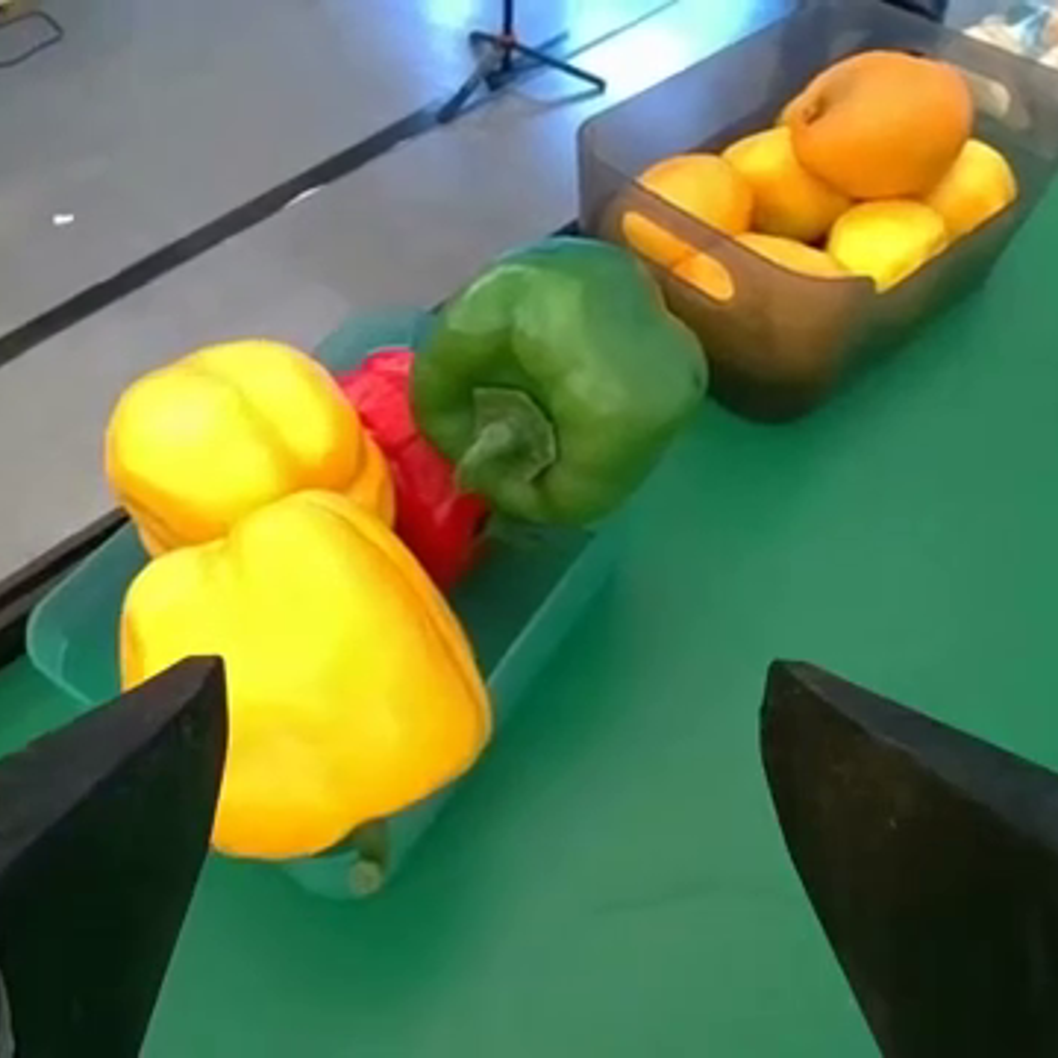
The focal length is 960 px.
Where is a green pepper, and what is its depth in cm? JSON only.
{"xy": [562, 371], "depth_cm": 24.6}
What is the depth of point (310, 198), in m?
1.945
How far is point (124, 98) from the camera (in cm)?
222.1
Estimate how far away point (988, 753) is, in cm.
8.2
